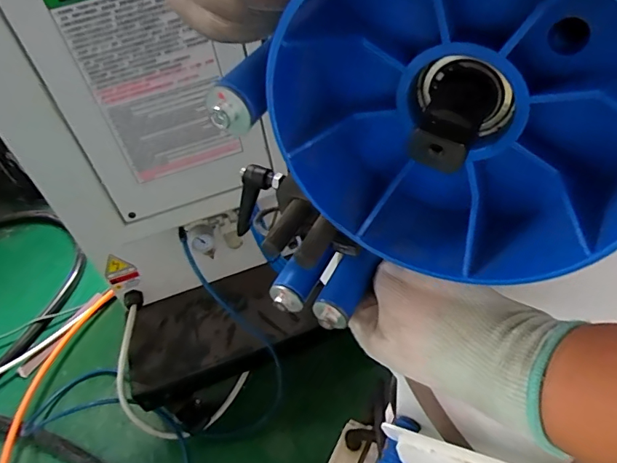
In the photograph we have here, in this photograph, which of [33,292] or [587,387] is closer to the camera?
[587,387]

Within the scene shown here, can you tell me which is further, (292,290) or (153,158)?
(153,158)

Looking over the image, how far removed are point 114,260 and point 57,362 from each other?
0.41 metres

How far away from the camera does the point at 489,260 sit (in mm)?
192

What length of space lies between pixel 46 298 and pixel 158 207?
99.7cm

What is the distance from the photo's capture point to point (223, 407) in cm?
98.7

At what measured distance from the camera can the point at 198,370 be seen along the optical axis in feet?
2.88

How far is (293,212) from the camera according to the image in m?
0.25

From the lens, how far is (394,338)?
0.787ft

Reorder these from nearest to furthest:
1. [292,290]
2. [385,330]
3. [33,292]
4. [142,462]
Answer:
[385,330] → [292,290] → [142,462] → [33,292]

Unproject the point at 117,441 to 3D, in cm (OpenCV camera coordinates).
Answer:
(-40.1, 44.1, 98.4)

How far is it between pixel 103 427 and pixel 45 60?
0.81 meters

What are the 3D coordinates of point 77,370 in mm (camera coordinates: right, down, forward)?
(-536, 322, 1086)

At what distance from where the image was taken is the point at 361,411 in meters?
0.96

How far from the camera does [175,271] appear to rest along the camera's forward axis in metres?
0.97

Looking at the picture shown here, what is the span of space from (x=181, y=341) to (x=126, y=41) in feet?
1.96

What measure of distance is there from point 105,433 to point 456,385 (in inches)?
38.97

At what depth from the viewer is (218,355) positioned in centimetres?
89.0

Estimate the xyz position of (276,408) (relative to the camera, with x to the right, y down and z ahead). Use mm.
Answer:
(-63, 344, 912)

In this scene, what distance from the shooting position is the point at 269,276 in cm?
104.2

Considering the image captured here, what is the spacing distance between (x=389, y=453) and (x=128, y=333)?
0.61 metres

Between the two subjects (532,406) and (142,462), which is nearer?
(532,406)

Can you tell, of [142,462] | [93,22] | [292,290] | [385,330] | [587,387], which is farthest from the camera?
[142,462]
